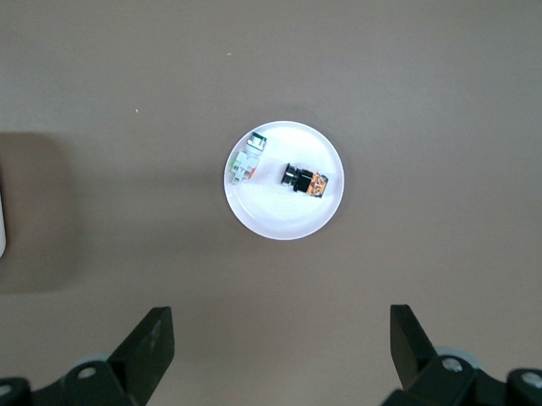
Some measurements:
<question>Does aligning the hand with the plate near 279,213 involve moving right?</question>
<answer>no</answer>
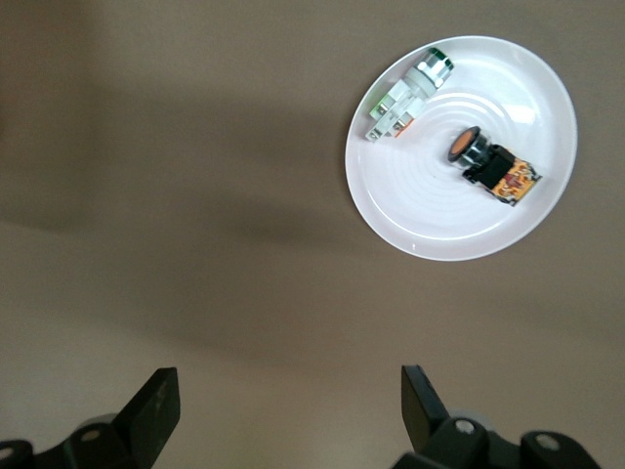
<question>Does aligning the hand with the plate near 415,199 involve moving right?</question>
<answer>yes</answer>
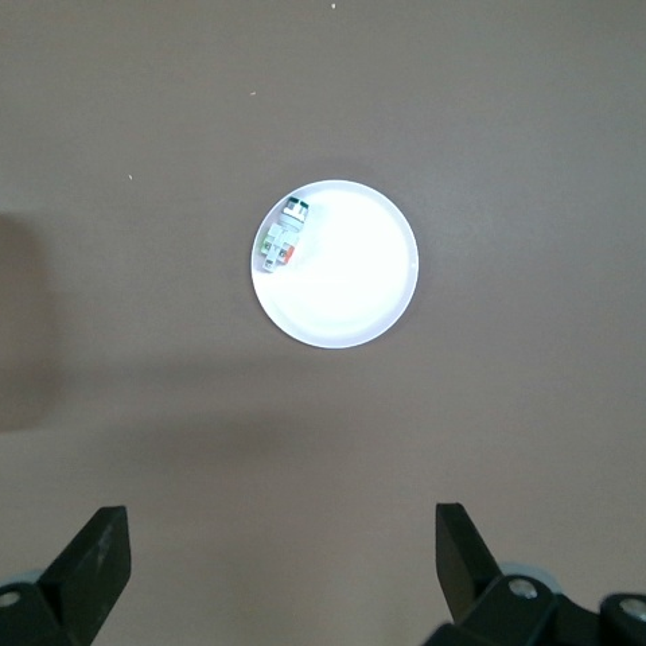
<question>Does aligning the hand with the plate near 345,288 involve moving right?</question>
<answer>yes</answer>
